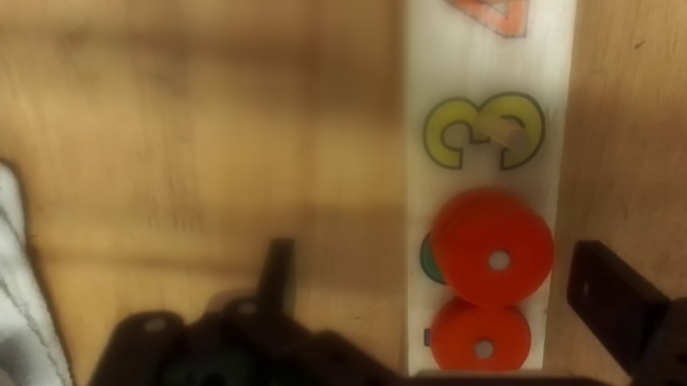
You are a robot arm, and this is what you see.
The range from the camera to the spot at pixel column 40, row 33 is 172mm.
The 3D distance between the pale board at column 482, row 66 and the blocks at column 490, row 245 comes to 61mm.
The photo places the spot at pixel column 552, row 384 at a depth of 95mm.
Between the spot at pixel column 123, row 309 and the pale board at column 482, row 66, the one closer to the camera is the pale board at column 482, row 66.
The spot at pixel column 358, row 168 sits 190mm from the camera.
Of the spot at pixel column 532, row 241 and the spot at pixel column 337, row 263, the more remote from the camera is the spot at pixel column 337, row 263.
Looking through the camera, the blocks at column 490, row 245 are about 165mm away.
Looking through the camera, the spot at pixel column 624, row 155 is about 191mm away.
